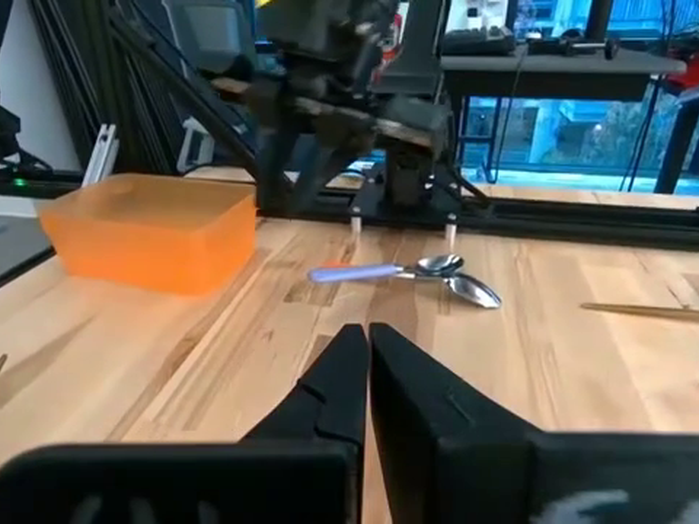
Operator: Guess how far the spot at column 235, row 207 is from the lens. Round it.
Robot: 43 cm.
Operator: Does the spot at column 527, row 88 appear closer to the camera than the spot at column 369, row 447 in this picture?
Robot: No.
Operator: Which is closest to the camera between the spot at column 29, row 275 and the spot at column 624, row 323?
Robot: The spot at column 624, row 323.
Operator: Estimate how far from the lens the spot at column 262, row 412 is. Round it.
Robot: 30 cm.
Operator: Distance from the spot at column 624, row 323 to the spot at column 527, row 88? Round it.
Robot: 60 cm.
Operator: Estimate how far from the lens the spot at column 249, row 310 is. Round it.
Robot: 41 cm.
